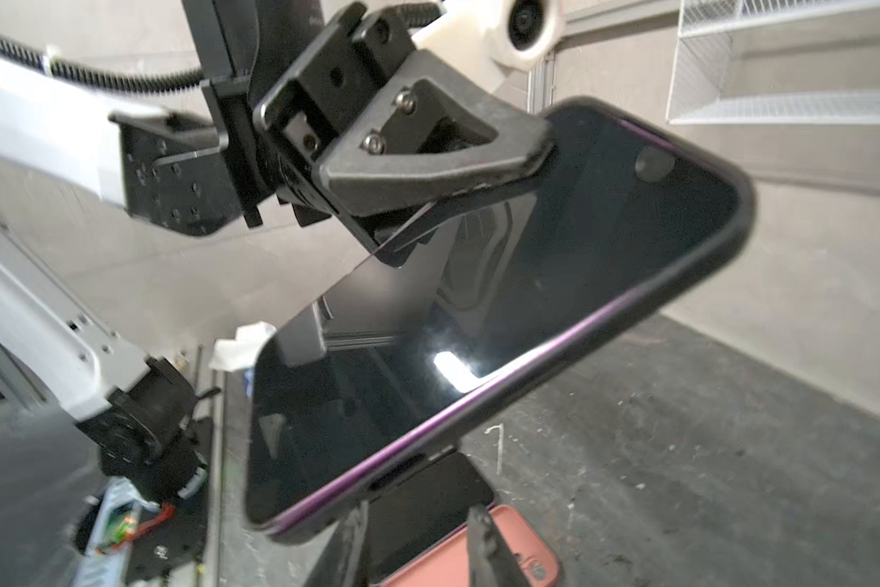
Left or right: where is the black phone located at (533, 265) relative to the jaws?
Right.

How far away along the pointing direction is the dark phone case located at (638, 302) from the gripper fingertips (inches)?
0.2 inches.

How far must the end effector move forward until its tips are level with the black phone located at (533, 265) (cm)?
2.7 centimetres.

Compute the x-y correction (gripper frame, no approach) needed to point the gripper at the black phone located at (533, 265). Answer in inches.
1.1 inches right, 2.3 inches up.

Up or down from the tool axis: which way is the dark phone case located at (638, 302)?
Up.

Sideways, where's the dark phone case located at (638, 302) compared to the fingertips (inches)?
1.8 inches right.

